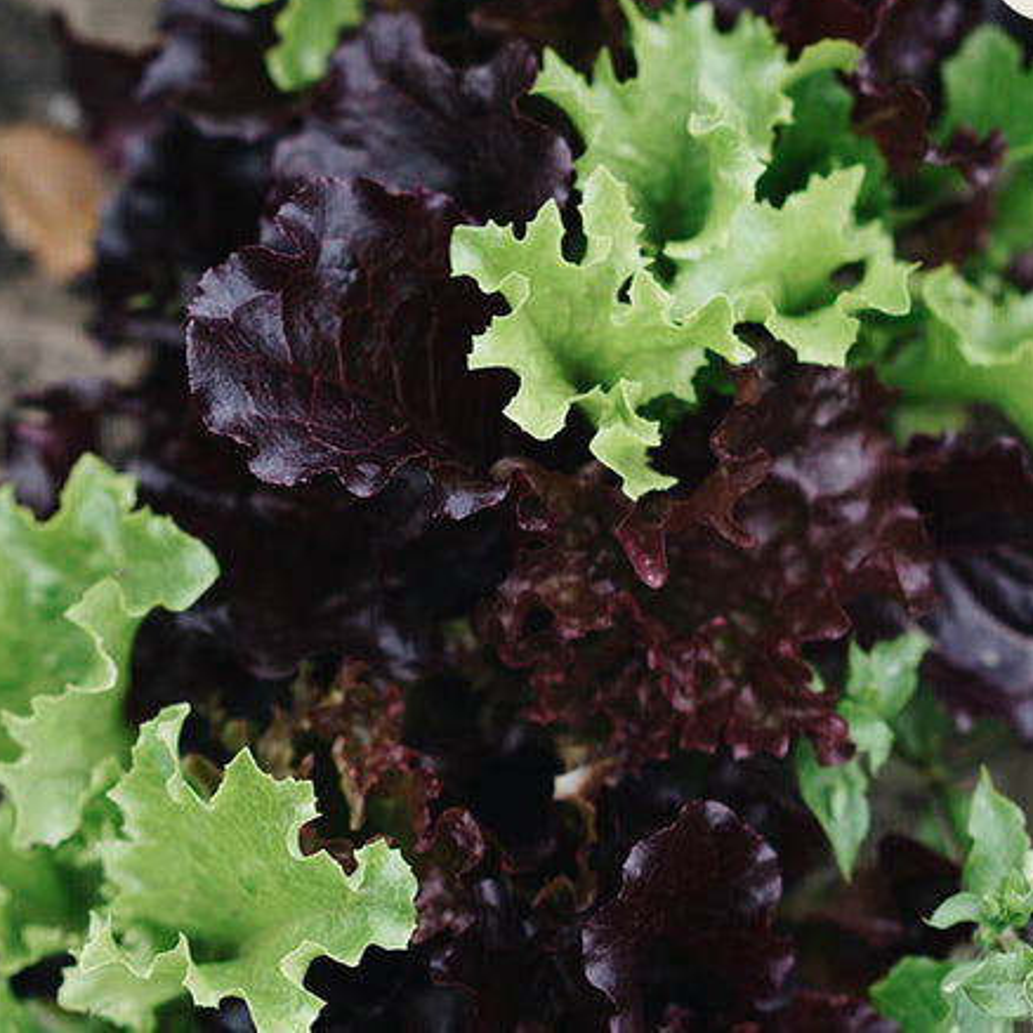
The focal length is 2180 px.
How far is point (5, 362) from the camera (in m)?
0.742
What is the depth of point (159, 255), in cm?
70.0
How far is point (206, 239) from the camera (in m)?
0.678
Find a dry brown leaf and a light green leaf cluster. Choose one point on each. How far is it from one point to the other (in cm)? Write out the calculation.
Dry brown leaf: at (43, 194), depth ~ 78.6 cm
Light green leaf cluster: at (673, 237), depth ~ 59.7 cm
Offset across the image ~ 22.1 cm
Depth offset = 78.6 - 59.7 = 18.9 cm
Straight-line distance = sqrt(offset across the image**2 + depth offset**2) = sqrt(22.1**2 + 18.9**2) = 29.1 cm
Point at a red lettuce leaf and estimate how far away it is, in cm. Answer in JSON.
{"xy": [715, 576], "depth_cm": 59.3}
